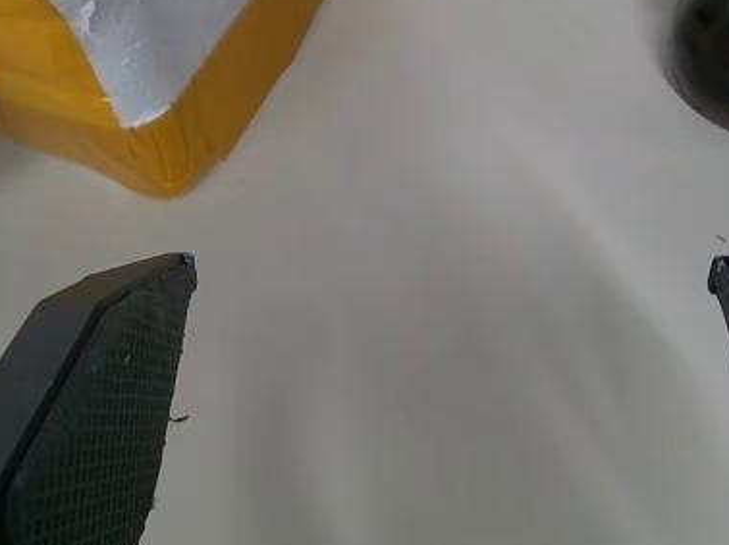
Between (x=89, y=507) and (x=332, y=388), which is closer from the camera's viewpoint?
(x=89, y=507)

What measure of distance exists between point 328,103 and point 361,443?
0.10 m

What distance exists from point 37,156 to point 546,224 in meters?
0.14

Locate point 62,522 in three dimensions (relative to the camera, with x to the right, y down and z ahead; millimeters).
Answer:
(-26, 21, 66)

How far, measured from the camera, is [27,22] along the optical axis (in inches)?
6.15

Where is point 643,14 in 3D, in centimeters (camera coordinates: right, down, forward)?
(8.3, -7.7, 22.0)

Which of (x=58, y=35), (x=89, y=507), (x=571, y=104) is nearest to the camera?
(x=89, y=507)

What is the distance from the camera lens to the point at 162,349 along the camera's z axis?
0.09m

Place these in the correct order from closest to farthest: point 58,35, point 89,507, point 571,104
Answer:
point 89,507 → point 58,35 → point 571,104

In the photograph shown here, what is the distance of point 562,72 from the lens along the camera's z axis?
0.21 meters

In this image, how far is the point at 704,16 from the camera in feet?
0.64

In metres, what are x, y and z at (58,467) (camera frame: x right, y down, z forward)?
(-0.026, 0.016, 0.066)

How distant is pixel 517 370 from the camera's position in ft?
0.59

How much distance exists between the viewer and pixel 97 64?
16.7 cm

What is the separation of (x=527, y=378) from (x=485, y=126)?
73 mm

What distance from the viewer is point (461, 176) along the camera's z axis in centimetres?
20.4

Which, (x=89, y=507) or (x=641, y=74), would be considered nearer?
(x=89, y=507)

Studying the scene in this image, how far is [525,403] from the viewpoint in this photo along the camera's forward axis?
176 millimetres

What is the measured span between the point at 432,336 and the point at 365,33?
0.327ft

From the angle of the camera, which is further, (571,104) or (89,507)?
(571,104)

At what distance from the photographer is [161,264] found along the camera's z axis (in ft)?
0.32
